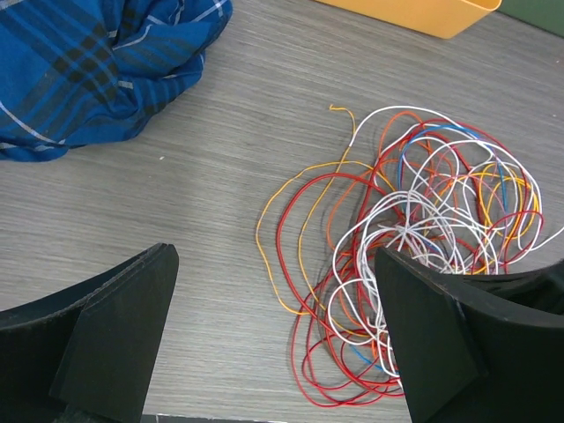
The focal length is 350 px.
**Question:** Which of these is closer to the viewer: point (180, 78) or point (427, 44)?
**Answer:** That would be point (180, 78).

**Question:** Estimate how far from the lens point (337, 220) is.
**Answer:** The depth is 33.2cm.

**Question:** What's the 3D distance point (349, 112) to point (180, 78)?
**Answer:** My estimate is 16.5cm.

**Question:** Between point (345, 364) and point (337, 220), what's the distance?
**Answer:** Around 13.9cm.

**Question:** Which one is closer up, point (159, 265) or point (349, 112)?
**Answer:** Point (159, 265) is closer to the camera.

